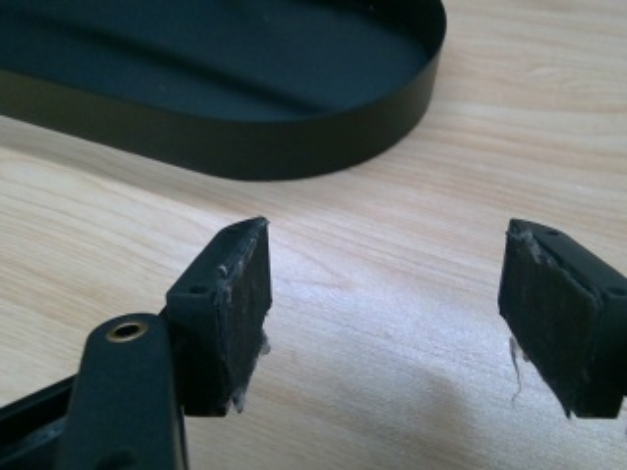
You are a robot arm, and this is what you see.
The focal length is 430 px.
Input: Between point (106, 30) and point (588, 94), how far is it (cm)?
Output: 25.2 centimetres
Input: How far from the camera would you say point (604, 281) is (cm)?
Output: 6.7 centimetres
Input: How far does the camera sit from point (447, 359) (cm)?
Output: 12.3 centimetres
